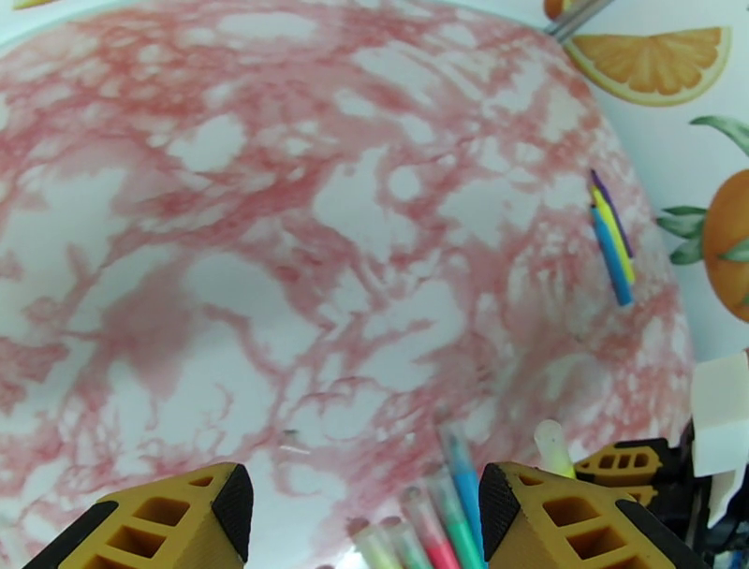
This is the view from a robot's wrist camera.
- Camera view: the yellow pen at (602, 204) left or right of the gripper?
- right
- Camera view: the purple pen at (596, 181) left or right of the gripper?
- right
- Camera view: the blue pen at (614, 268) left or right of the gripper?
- right
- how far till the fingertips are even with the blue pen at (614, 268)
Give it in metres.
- 0.279 m
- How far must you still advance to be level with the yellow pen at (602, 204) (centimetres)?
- 32.9 cm
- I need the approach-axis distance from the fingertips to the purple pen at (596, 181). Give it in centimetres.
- 35.5 cm
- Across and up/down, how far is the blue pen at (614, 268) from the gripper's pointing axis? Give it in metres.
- right by 0.271 m / down by 0.064 m
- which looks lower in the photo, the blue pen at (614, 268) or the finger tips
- the finger tips
